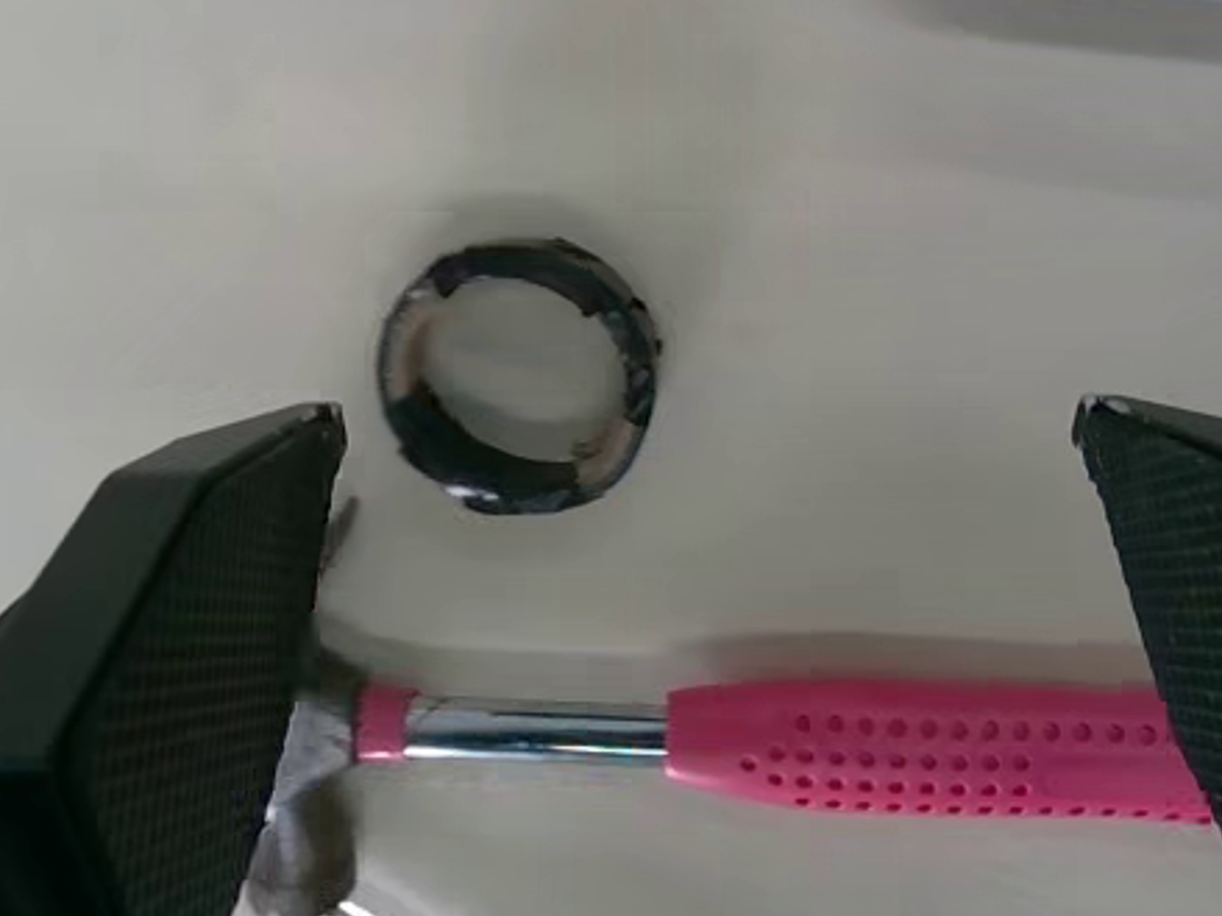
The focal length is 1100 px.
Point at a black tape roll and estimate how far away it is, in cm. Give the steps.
Location: (555, 485)
Opposite edges: (379, 377), (655, 377)
Apparent span = 655 - 379 = 276 px
Actual span ≈ 4.7 cm
Depth = focal length × actual span / apparent span = 1100 × 4.7 / 276 = 18.7 cm
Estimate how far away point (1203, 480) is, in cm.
8.2
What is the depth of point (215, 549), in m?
0.074
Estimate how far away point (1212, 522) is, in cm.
8.1
